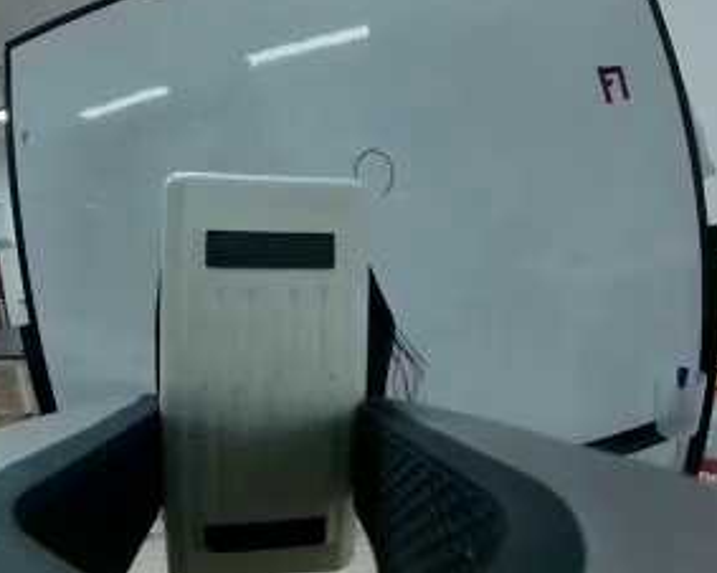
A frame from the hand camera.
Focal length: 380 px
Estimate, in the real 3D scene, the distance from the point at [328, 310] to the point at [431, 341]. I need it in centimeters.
My estimate is 52.2 centimeters.
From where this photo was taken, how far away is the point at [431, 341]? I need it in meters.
Roughly 0.603 meters.
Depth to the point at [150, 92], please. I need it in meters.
Approximately 0.511 meters.
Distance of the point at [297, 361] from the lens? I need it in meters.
0.100 meters, roughly.
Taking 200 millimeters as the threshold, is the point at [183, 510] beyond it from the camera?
no
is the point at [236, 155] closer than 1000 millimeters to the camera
yes
